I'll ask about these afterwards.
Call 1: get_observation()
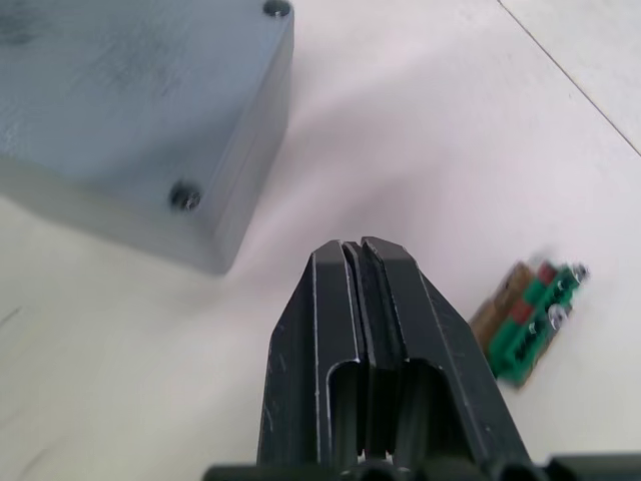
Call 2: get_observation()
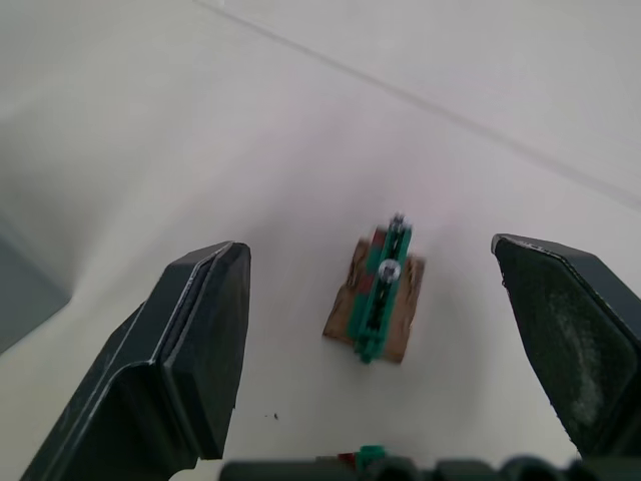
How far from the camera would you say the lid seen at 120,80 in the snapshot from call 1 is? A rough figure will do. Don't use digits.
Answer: ninety-seven millimetres
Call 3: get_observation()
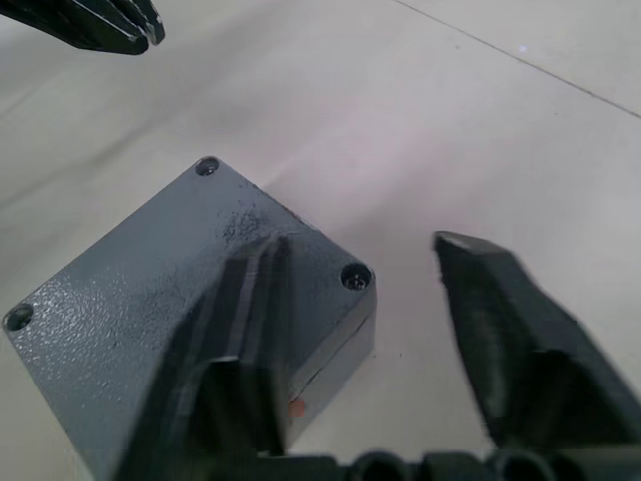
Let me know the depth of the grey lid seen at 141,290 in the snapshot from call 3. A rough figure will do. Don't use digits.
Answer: one hundred twelve millimetres
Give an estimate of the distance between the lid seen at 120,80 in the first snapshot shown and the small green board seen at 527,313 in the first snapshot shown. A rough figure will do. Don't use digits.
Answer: one hundred forty-five millimetres
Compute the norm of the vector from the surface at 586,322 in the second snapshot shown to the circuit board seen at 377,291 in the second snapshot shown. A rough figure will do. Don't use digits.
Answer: sixty-eight millimetres
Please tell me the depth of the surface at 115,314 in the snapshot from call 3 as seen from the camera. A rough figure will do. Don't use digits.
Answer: one hundred three millimetres
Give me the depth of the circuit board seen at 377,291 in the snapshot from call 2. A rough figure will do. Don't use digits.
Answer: one hundred twenty-seven millimetres
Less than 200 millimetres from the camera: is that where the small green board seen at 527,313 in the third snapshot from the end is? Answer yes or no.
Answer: yes
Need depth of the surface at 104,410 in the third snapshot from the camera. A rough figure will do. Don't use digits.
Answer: ninety-one millimetres
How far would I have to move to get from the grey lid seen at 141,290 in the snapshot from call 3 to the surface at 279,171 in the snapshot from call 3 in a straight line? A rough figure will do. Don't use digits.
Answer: ninety-eight millimetres
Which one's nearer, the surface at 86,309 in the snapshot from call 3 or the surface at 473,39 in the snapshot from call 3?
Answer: the surface at 86,309 in the snapshot from call 3
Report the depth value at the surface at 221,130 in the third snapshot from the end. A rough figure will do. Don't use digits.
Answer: ninety-five millimetres
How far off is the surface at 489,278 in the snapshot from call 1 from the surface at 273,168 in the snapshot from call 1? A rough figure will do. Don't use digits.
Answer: ninety-three millimetres
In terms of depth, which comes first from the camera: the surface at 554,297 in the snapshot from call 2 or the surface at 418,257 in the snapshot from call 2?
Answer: the surface at 554,297 in the snapshot from call 2
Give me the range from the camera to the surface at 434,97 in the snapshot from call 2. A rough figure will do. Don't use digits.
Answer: two hundred one millimetres
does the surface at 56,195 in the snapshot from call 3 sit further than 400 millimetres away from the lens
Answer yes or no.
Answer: no
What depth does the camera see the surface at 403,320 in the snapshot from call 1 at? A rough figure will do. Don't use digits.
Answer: sixty-two millimetres
